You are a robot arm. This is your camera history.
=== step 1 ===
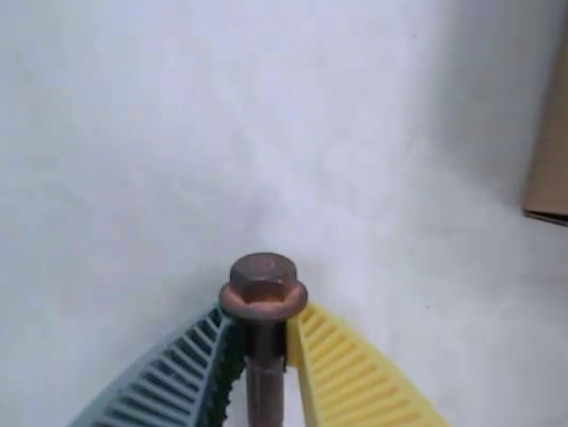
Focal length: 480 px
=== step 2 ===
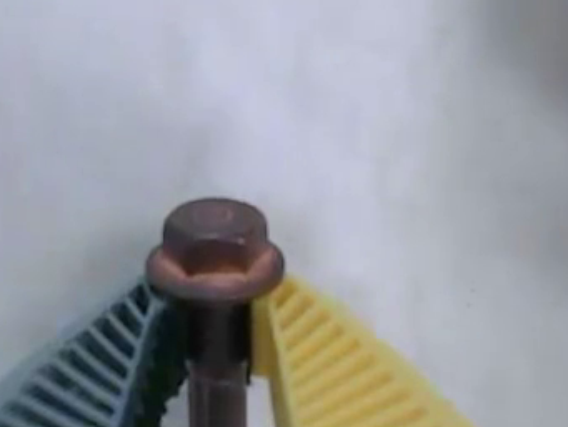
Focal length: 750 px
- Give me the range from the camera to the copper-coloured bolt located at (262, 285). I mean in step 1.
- I'd say 0.109 meters.
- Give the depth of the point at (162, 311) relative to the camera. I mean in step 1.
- That's 0.142 meters.
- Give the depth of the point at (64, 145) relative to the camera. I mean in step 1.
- Roughly 0.144 meters from the viewpoint.
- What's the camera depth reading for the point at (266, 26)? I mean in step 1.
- 0.144 meters or so.
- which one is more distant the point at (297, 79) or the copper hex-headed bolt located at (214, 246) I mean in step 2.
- Looks like the point at (297, 79).
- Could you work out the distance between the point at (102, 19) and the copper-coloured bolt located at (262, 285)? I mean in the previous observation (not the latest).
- 0.096 meters
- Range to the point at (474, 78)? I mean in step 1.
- Close to 0.142 meters.
